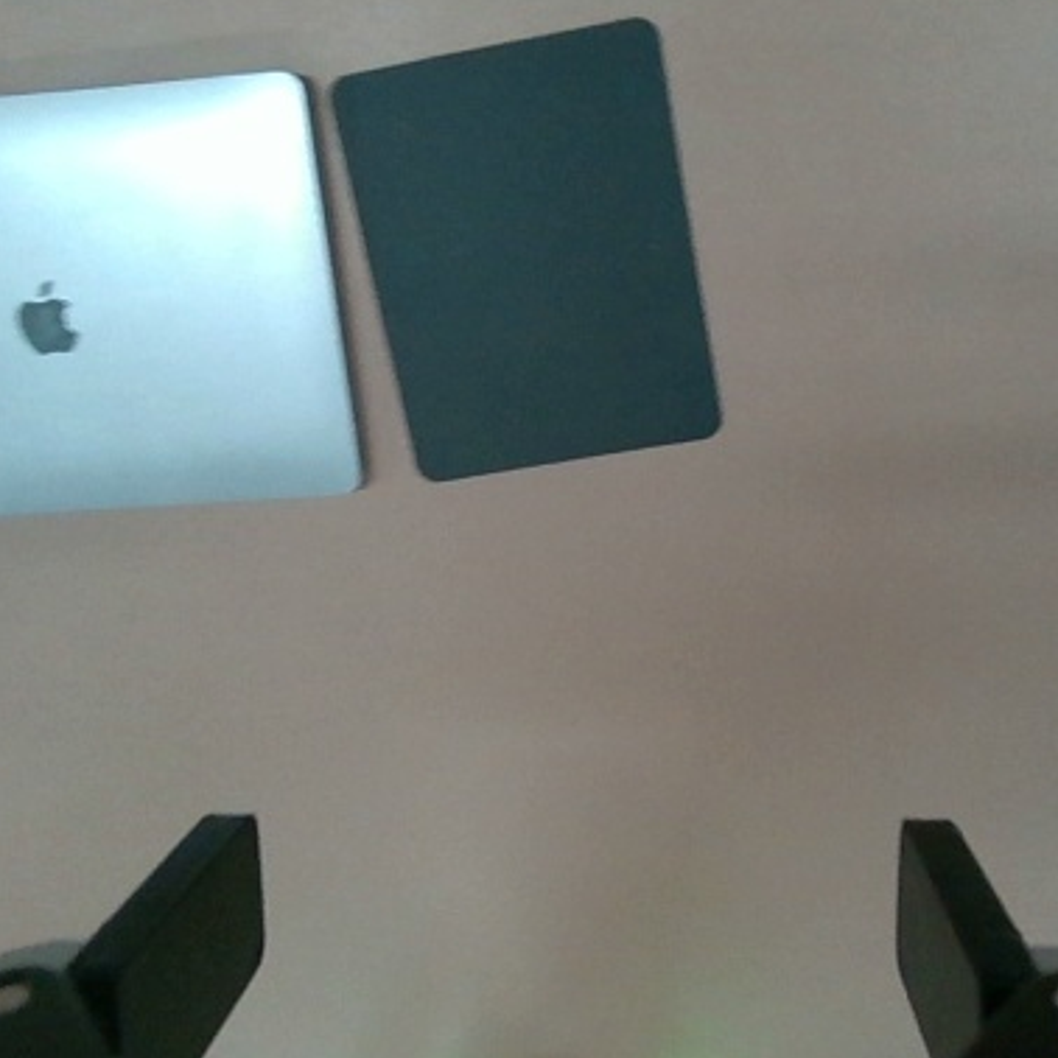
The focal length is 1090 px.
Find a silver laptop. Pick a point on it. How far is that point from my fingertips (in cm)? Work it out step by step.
Where the fingertips would meet: pixel (578, 875), depth ≈ 16.4 cm
Silver laptop: pixel (37, 300), depth ≈ 54.5 cm
Forward = object depth - fingertip depth = 54.5 - 16.4 = 38.1 cm
Right of the fingertips ≈ -29.8 cm
Down from the fingertips ≈ -14.6 cm
Straight-line distance = √(forward² + right² + down²) = √(38.1² + (-29.8)² + (-14.6)²) = 50.5 cm
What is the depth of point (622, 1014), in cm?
66.2
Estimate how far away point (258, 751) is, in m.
0.619
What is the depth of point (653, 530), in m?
0.578
